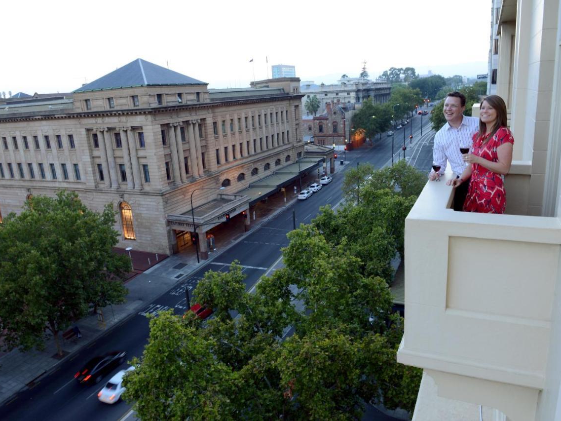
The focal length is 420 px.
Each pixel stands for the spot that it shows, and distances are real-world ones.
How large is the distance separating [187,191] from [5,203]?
1136 inches

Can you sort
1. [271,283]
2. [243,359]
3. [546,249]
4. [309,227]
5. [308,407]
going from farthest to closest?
[309,227] > [271,283] > [243,359] > [308,407] > [546,249]

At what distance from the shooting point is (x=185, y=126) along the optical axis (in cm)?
4724

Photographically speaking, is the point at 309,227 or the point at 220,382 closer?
the point at 220,382

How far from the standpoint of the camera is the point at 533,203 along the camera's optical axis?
6.53 metres

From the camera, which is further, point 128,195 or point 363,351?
point 128,195

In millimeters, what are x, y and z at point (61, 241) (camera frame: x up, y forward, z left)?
(-1977, 27315, 14139)

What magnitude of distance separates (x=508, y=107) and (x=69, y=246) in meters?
26.2

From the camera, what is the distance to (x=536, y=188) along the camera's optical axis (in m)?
6.40

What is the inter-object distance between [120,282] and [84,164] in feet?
72.9

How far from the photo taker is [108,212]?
33350 millimetres

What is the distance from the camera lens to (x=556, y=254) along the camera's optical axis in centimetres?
408

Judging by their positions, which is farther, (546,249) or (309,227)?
(309,227)

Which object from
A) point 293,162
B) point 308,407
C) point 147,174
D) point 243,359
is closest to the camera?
point 308,407

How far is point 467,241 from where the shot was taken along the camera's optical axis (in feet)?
14.7

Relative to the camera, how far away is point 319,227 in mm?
28846

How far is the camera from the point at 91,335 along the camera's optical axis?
30.7 m

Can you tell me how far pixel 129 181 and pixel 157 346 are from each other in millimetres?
34405

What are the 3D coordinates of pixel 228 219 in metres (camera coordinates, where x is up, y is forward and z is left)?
(-1.02, 46.03, 5.64)

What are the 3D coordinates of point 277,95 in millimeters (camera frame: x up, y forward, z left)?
(18396, 67497, 477)

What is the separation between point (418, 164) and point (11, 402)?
227 ft

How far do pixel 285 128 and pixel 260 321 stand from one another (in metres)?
55.0

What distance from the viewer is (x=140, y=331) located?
1211 inches
